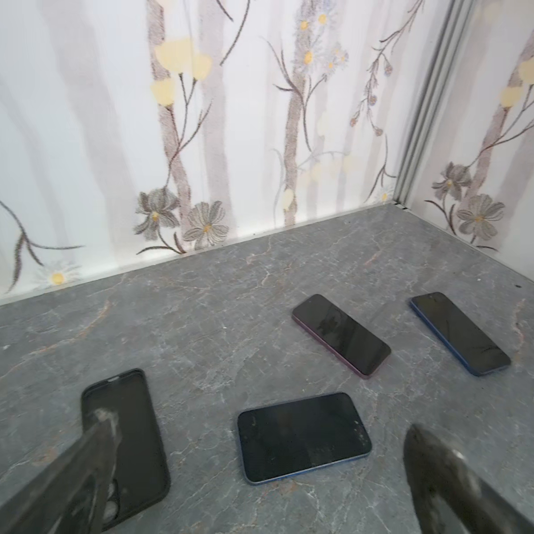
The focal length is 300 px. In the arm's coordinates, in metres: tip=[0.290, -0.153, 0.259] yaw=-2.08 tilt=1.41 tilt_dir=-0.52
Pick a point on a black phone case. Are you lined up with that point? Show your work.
Black phone case: at (103, 395)
Spot straight below the gripper: below the image
Gap right in the image ≈ -0.175 m
Gap up in the image ≈ 0.166 m
Image right, in the arm's axes = (cos(yaw), sin(yaw)) = (cos(-2.08), sin(-2.08)) = (-0.487, -0.873)
Image up, in the arm's axes = (-sin(yaw), cos(yaw)) = (0.873, -0.487)
Move = gap right × image right + gap up × image up = -0.175 × (-0.487, -0.873) + 0.166 × (0.873, -0.487) = (0.230, 0.072) m
Target = tip + move = (0.290, -0.153) + (0.230, 0.072) = (0.520, -0.081) m
Length of the move = √(0.230² + 0.072²) = 0.241 m
Lined up (within 0.02 m)? 0.241 ≥ 0.02, so no
